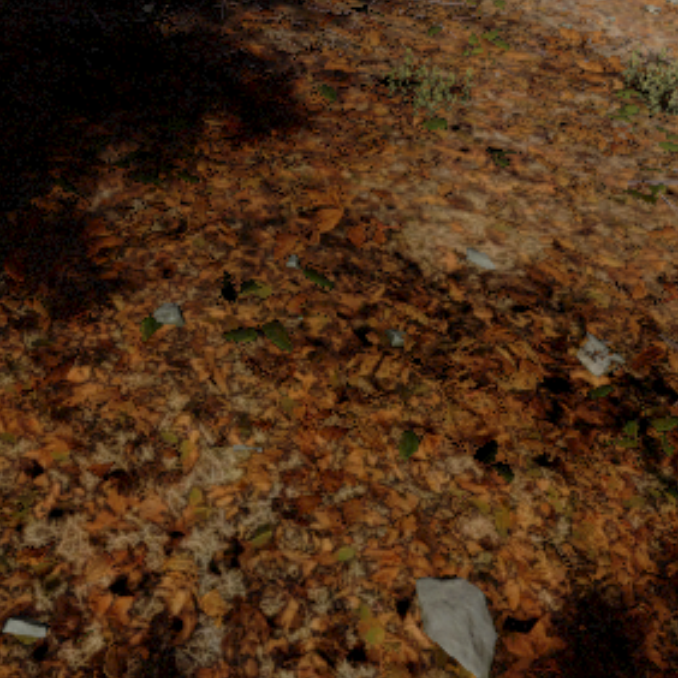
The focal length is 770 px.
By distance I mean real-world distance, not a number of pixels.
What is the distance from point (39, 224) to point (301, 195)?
2.25ft

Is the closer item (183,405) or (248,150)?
(183,405)

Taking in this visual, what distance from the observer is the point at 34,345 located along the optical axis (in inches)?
63.6

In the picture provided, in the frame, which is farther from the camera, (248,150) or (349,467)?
(248,150)

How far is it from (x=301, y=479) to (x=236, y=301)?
50 cm

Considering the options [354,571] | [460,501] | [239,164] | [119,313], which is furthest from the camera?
[239,164]

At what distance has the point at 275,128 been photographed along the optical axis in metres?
2.42

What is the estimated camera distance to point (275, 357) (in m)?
1.69

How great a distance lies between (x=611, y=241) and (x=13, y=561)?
5.57 feet

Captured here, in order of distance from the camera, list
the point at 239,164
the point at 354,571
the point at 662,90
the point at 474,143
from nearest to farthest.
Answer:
the point at 354,571 < the point at 239,164 < the point at 474,143 < the point at 662,90

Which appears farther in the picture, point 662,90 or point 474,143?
point 662,90

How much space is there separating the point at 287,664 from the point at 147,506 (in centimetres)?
36

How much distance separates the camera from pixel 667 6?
3936mm

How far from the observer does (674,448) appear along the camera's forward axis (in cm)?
167

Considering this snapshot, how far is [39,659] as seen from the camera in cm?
121

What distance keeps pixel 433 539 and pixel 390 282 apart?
709mm

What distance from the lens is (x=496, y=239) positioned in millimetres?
2107

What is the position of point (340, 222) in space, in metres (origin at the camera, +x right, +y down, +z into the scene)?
(0.00, -0.32, 2.08)

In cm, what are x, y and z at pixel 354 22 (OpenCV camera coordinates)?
(6, -137, 321)

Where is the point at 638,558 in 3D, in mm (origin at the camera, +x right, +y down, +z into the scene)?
(562, 408, 1523)

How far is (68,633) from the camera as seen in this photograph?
1240 mm

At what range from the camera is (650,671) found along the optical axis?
52.6 inches

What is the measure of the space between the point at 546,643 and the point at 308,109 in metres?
1.82
